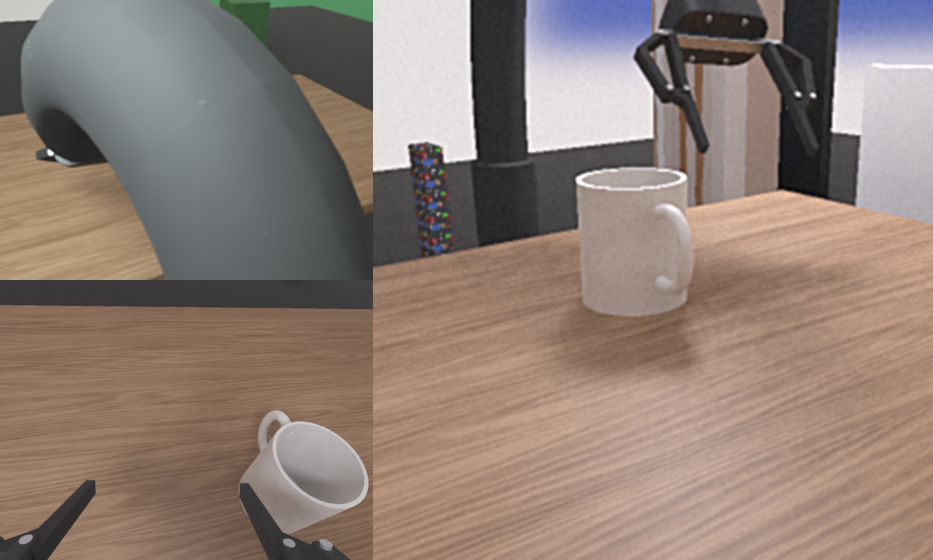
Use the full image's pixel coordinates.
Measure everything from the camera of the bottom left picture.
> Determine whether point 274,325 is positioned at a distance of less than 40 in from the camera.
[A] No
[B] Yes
[B]
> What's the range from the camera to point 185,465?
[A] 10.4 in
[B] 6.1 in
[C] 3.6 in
[A]
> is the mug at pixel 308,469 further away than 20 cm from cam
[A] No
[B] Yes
[B]
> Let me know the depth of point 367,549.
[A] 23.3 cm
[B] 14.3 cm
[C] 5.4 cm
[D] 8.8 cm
[A]
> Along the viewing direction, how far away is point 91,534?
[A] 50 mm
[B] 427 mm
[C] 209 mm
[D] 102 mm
[C]
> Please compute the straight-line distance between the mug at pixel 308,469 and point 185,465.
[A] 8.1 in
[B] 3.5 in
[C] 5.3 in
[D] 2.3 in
[C]
